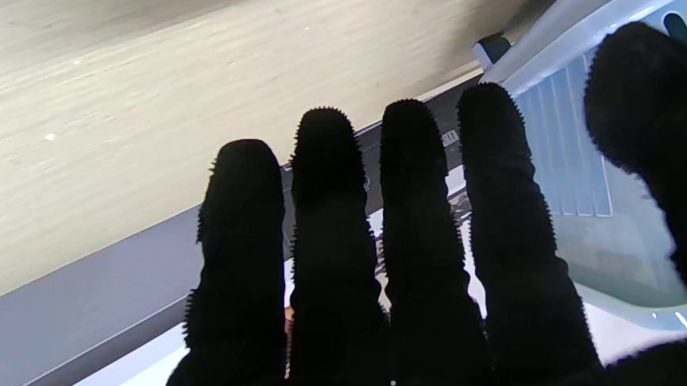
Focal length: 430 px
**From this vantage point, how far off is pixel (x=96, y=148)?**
24 centimetres.

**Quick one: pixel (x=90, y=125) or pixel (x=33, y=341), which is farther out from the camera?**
Pixel (x=33, y=341).

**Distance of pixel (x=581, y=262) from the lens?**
24 centimetres.

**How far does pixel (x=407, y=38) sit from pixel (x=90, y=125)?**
18 centimetres.

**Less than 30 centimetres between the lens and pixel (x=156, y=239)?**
No.

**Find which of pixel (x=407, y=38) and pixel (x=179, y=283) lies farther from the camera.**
Pixel (x=179, y=283).

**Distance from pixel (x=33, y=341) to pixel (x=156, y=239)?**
17 centimetres.

